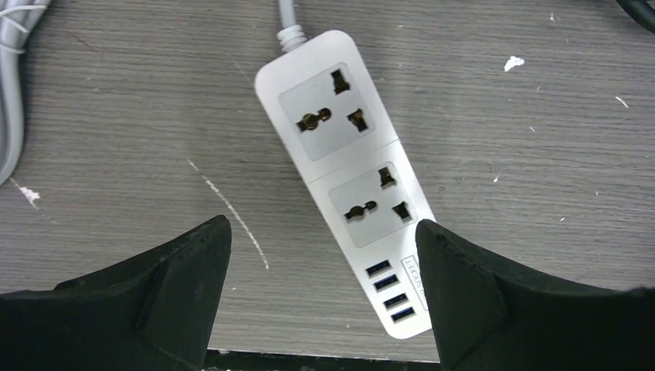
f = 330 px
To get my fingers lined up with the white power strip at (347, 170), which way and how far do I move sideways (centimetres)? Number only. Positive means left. -1.2
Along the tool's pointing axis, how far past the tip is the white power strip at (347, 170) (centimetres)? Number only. 2.5
